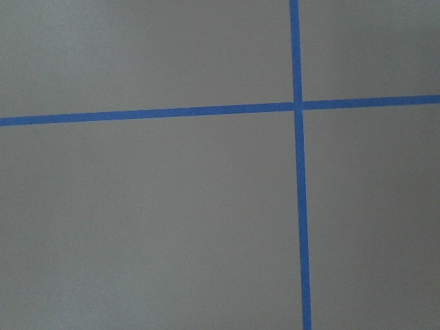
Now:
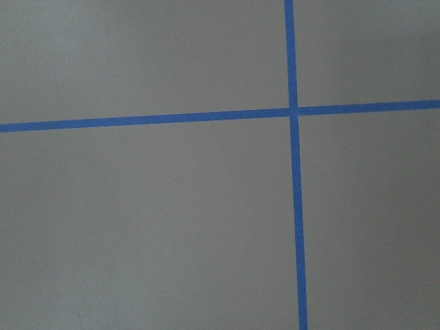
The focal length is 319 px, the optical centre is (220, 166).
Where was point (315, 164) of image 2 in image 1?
[319, 159]
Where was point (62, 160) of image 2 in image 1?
[64, 154]
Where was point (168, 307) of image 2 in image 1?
[170, 302]
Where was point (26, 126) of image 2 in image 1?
[28, 120]
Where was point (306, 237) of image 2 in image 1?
[309, 232]
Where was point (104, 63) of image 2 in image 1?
[107, 57]
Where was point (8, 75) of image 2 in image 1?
[11, 68]
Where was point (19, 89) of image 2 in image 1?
[22, 83]
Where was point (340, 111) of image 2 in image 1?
[345, 106]
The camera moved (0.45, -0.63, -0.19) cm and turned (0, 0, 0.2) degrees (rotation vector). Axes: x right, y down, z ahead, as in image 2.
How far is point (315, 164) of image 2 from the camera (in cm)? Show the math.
In image 1: (319, 159)
Lens distortion: small
Without the rotation = (319, 159) rotated by (0, 0, -0.2) degrees = (319, 159)
Shift in y = 159 - 164 = -5 px, too small to triangulate
Depth ≈ 37.5 cm
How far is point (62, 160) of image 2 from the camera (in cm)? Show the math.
In image 1: (64, 154)
Lens distortion: small
Without the rotation = (64, 154) rotated by (0, 0, -0.2) degrees = (64, 155)
Shift in y = 155 - 160 = -5 px, too small to triangulate
Depth ≈ 39.1 cm
